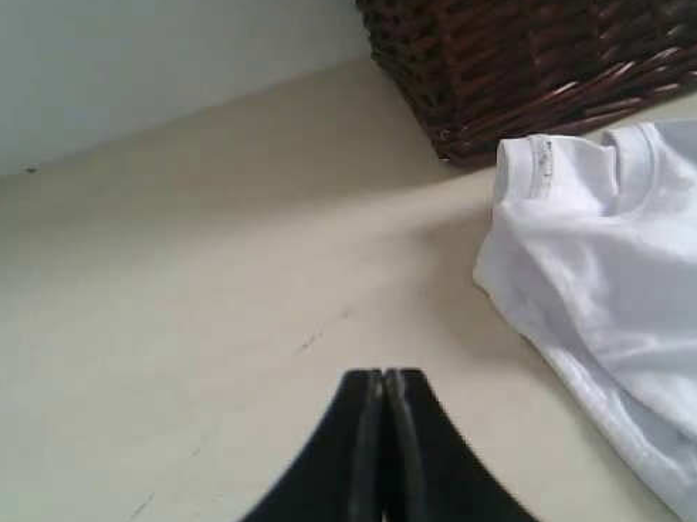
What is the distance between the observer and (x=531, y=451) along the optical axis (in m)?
0.294

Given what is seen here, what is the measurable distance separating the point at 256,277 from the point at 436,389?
15.7cm

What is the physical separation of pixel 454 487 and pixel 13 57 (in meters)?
0.635

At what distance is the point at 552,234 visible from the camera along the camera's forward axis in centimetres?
33.6

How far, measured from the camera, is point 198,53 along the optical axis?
62.7 centimetres

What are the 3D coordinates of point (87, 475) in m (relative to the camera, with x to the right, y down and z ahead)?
(-0.129, 0.106, 0.360)

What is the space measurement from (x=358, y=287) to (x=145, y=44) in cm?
34.4

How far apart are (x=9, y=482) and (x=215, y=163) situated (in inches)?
11.38

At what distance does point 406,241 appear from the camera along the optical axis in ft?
1.396

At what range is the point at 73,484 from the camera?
0.358m

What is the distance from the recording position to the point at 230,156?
22.80 inches

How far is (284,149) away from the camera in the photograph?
563 millimetres

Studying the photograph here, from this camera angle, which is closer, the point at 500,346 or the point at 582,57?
the point at 500,346

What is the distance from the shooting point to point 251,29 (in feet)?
2.034

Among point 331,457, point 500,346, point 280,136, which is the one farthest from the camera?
point 280,136

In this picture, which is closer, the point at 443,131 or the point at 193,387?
the point at 193,387

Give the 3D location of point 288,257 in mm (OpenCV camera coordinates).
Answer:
(-38, -2, 450)

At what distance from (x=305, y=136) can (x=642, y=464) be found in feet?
1.238

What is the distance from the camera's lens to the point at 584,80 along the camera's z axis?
434mm

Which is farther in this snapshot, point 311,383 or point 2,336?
point 2,336

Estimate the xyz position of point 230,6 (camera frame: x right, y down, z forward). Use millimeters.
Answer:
(-102, -221, 604)

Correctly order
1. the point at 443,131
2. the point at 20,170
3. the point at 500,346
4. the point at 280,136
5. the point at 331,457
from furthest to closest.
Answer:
the point at 20,170, the point at 280,136, the point at 443,131, the point at 500,346, the point at 331,457

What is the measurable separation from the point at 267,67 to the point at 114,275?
0.848ft
